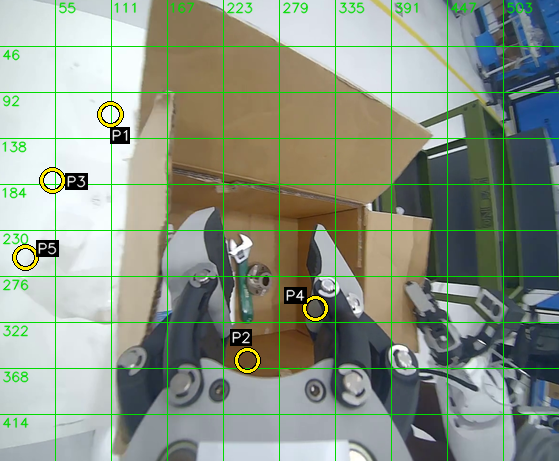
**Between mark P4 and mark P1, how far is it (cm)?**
39.0 cm or so.

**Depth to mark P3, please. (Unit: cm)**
26.4 cm from the camera.

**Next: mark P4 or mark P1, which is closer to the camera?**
Mark P4 is the nearer one.

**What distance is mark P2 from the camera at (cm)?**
It's roughly 31.3 cm from the lens.

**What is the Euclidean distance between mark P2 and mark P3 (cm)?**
35.5 cm or so.

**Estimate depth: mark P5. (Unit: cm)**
24.5 cm, roughly.

